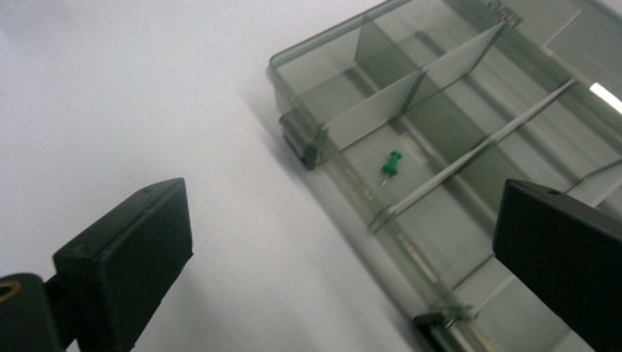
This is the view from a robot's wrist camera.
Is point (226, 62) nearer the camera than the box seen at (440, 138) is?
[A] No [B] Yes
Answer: [A]
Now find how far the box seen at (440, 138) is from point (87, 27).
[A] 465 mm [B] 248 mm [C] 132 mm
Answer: [B]
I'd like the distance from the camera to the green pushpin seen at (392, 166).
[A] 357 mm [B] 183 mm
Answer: [B]
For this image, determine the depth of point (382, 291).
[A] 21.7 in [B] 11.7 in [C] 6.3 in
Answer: [C]
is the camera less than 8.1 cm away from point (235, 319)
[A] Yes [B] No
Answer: [B]
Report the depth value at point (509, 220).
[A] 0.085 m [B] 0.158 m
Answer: [A]
